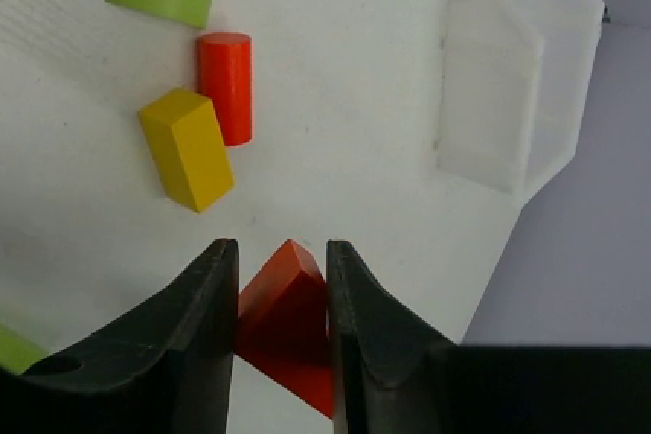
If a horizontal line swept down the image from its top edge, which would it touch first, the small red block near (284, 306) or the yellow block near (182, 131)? The yellow block.
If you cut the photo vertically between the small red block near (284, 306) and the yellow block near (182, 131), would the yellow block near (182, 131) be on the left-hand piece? Yes.
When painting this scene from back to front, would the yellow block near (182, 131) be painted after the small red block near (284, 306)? No.
